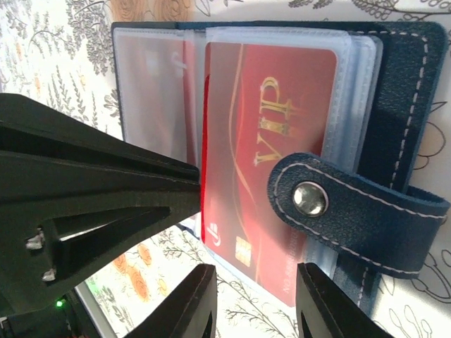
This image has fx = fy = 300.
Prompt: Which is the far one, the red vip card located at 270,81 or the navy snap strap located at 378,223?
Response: the red vip card

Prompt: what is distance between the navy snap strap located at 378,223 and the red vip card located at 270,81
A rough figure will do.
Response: 5 centimeters

